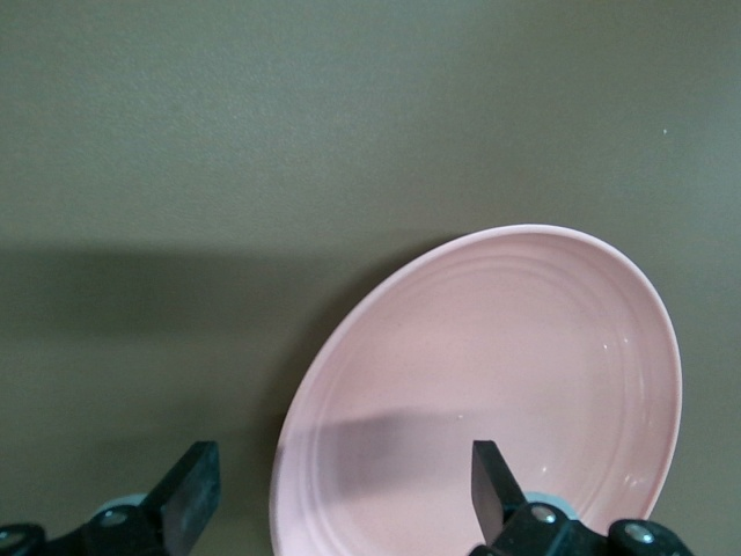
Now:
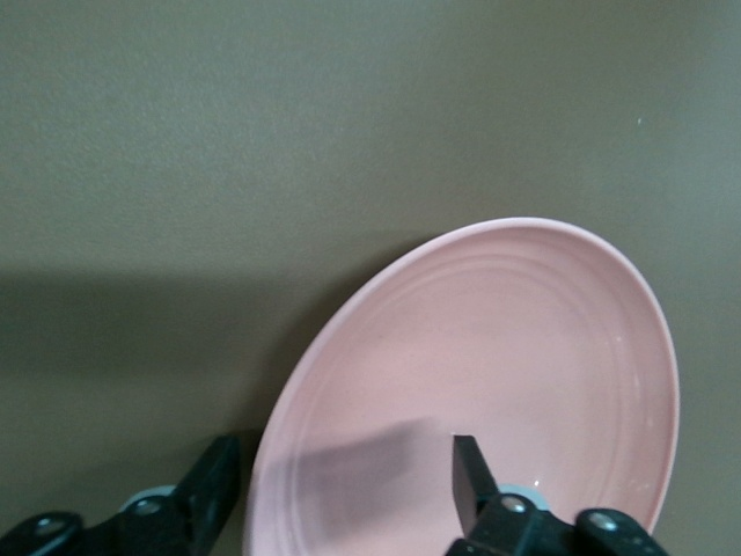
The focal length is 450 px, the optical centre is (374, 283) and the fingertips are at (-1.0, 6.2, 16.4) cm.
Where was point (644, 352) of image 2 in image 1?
[650, 355]
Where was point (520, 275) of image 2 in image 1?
[534, 275]
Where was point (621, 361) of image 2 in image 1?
[627, 363]
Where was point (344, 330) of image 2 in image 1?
[366, 318]
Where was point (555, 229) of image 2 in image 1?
[570, 237]
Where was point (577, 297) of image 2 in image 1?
[588, 299]
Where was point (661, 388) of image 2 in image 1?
[665, 391]
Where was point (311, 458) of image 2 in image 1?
[331, 427]
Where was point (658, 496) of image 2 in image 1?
[654, 491]
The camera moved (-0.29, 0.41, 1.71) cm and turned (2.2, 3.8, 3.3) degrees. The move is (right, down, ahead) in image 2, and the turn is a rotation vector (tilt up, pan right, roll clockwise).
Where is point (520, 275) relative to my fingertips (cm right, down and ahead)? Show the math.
In image 1: (534, 275)
Lens distortion: small
Without the rotation = (534, 275) rotated by (-2.2, -3.8, -3.3) degrees = (501, 284)
Shift in x = 501 - 520 = -19 px
Pixels from centre = 501 - 374 = 127 px
Depth = (focal length * move right - pixels from centre * move ahead) / shift = (450 * (-0.29) - 127 * 1.71) / (-19) = (-130.5 - 217.17) / (-19) = -347.67 / (-19) = 18.3 cm
Right of the camera = (x - centre x) * depth / focal length = (520 - 374) * 18.3 / 450 = 5.9 cm
Down from the camera = (y - centre y) * depth / focal length = (275 - 283) * 18.3 / 450 = -0.3 cm
Offset = (right, down, depth) - fingertips = (5.9, -0.3, 18.3) - (-1.0, 6.2, 16.4) = (6.9, -6.5, 1.9) cm
Between the fingers? no
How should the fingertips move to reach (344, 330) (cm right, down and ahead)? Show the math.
In image 1: (366, 318)
Lens distortion: small
Without the rotation = (366, 318) rotated by (-2.2, -3.8, -3.3) degrees = (339, 337)
Shift in y = 337 - 330 = 7 px, too small to triangulate
Depth: about 14.6 cm
Right of the camera = (x - centre x) * depth / focal length = (344 - 374) * 14.6 / 450 = -1.0 cm
Down from the camera = (y - centre y) * depth / focal length = (330 - 283) * 14.6 / 450 = 1.5 cm
Offset = (right, down, depth) - fingertips = (-1.0, 1.5, 14.6) - (-1.0, 6.2, 16.4) = (0.0, -4.7, -1.8) cm
Between the fingers? no
